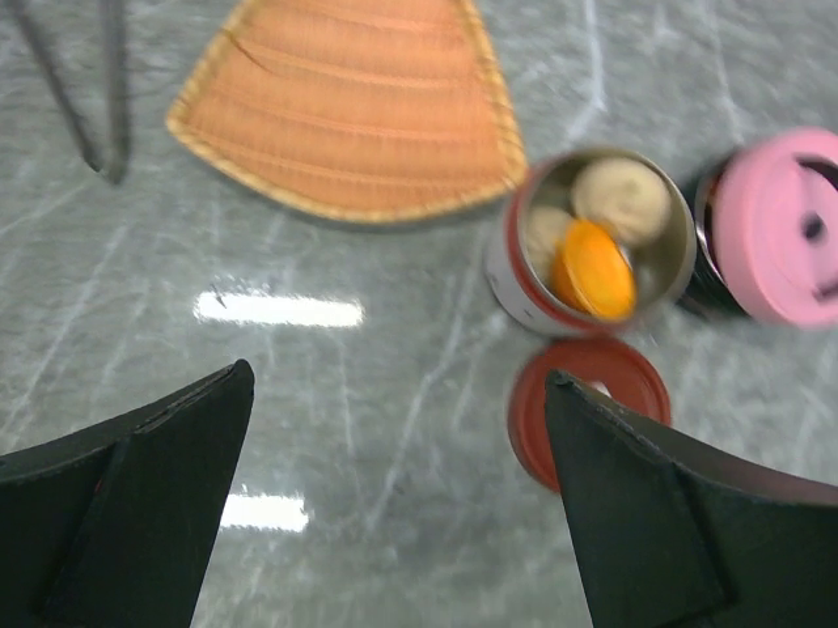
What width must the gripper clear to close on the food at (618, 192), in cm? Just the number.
4.1
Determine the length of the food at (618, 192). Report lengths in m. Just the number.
0.060
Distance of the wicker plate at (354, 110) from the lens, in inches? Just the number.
14.3
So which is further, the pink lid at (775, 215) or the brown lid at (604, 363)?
brown lid
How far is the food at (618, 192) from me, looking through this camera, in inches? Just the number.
12.0
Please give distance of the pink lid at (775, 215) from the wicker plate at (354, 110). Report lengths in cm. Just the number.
28.0
